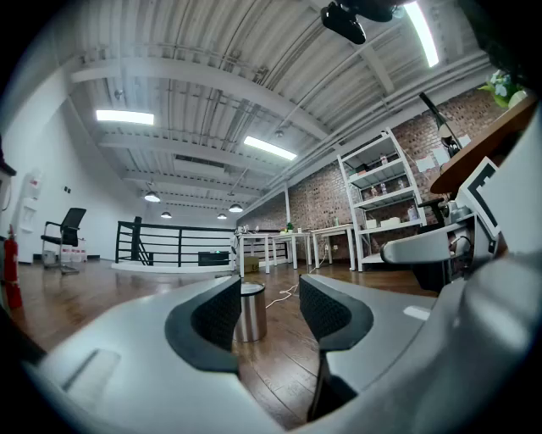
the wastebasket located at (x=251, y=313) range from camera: 54.5 cm.
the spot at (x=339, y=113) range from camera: 207.1 cm.
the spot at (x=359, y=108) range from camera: 184.9 cm.
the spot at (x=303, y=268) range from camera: 244.4 cm.
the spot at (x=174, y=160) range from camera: 259.4 cm.
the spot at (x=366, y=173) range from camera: 163.2 cm.
